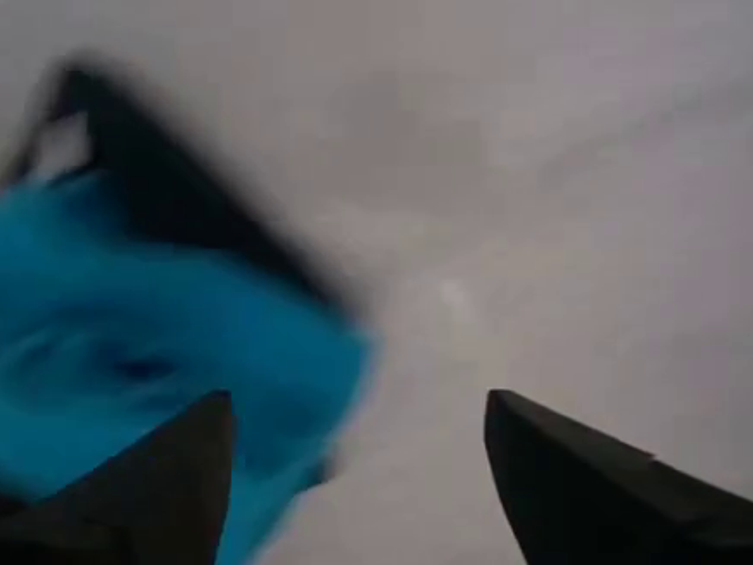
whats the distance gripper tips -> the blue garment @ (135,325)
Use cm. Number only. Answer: 12.6
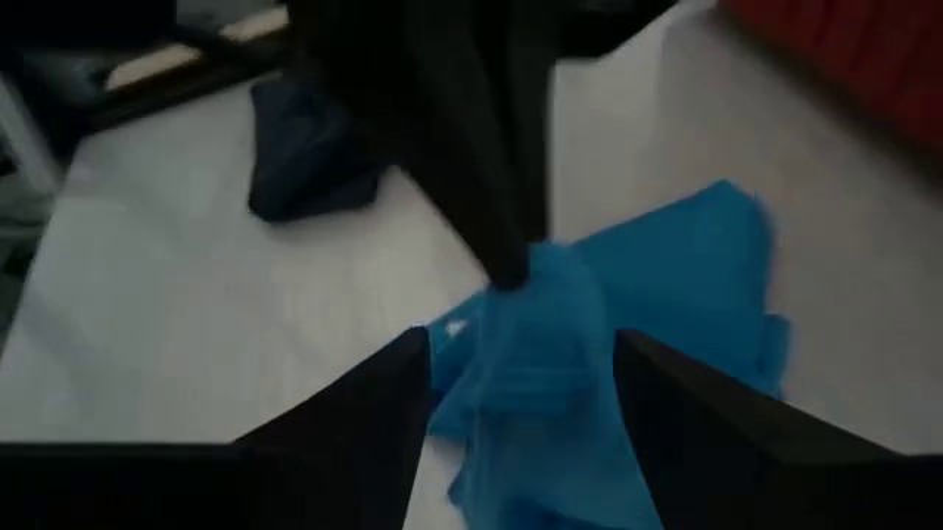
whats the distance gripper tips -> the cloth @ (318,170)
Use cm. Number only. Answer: 32.3
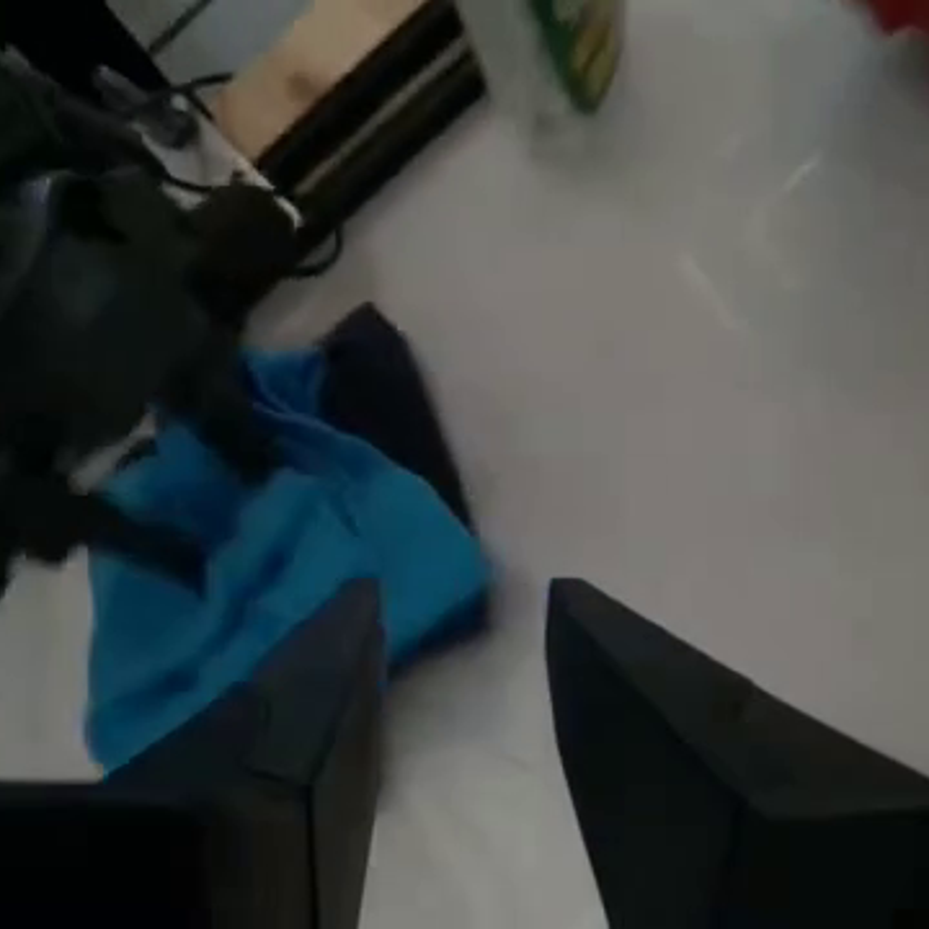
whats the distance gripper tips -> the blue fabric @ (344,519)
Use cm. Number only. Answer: 20.7
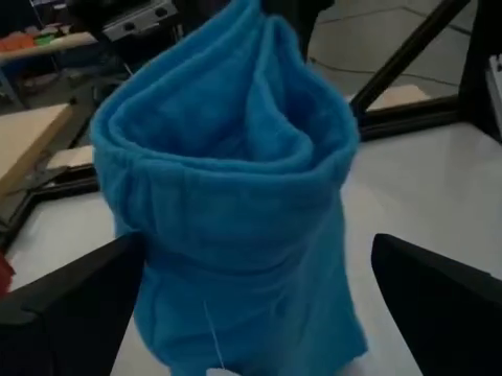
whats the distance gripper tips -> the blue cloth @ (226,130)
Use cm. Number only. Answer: 4.3
